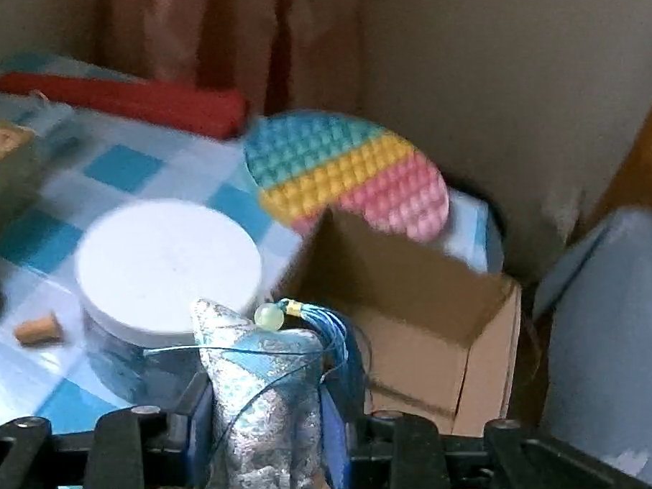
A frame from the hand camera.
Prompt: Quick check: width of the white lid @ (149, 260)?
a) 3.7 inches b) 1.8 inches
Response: a)

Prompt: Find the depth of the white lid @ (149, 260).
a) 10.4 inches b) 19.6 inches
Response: a)

